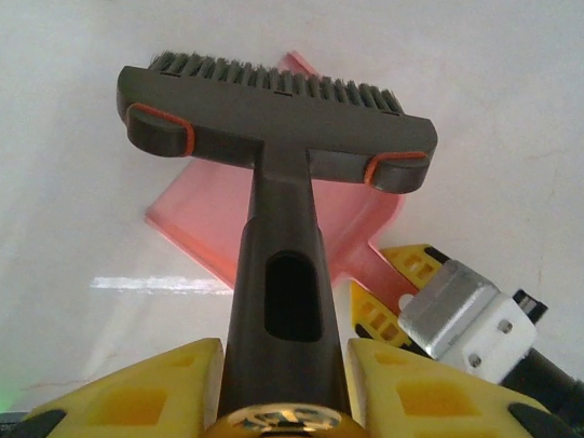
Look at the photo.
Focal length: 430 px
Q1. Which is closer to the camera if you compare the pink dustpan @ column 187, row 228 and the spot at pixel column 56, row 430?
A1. spot at pixel column 56, row 430

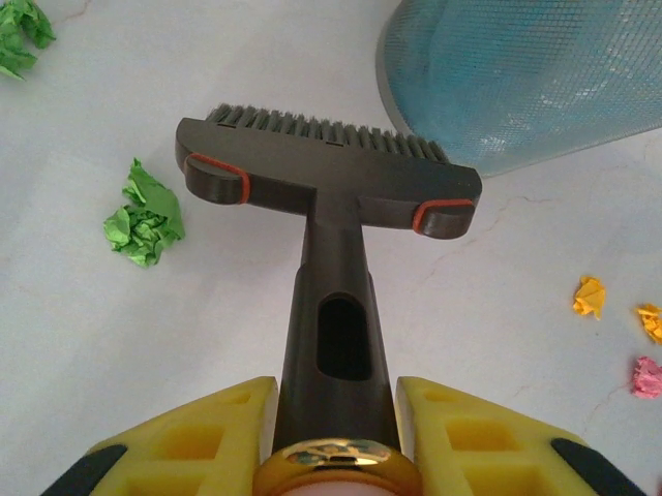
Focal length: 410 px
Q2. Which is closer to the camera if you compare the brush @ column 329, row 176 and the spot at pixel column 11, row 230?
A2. brush @ column 329, row 176

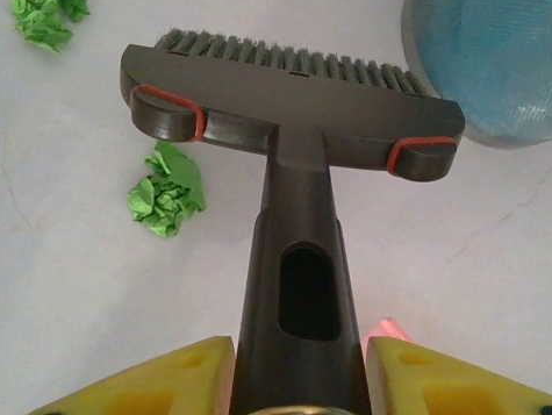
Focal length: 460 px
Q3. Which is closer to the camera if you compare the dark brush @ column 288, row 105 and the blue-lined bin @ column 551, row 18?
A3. dark brush

